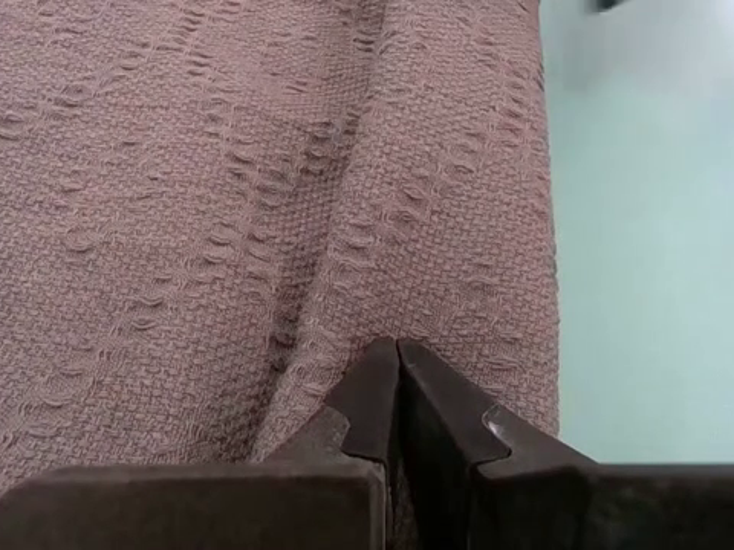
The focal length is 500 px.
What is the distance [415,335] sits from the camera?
4.16 inches

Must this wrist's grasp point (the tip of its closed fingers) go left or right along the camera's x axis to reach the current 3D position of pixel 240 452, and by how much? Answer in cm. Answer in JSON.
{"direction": "left", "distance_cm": 3.6}

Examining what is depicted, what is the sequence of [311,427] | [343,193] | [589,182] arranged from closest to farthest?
[311,427], [343,193], [589,182]

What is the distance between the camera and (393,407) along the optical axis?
77 mm

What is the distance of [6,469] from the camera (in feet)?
0.350

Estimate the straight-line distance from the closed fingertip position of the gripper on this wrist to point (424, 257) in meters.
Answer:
0.025

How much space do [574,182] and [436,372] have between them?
10.1 centimetres

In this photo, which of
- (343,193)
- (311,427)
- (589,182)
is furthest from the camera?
(589,182)

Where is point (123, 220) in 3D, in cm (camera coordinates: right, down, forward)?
(-6.5, -1.4, 12.9)

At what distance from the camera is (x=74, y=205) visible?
128 mm

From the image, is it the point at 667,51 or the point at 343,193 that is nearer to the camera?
the point at 343,193

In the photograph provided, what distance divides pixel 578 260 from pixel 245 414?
10.7 centimetres

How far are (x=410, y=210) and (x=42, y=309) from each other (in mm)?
94

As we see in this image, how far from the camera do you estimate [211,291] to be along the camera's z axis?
0.125 metres

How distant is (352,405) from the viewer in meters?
0.074

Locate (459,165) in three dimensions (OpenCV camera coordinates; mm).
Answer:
(22, -26, 119)

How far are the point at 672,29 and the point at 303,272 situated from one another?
0.165 meters

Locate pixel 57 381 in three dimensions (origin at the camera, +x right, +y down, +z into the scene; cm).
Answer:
(-7.4, 2.5, 11.5)

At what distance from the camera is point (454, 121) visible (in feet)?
0.405

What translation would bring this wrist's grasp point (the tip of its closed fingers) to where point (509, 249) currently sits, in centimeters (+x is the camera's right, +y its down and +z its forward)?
(2.6, -2.6, 0.3)

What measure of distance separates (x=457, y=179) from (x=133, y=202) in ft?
0.281

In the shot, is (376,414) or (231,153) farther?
(231,153)

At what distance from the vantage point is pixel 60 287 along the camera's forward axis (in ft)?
0.396

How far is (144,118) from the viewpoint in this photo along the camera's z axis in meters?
0.142

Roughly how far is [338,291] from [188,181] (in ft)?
0.198

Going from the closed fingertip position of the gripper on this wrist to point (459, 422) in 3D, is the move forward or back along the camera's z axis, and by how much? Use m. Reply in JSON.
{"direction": "back", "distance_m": 0.041}

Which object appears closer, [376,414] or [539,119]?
[376,414]
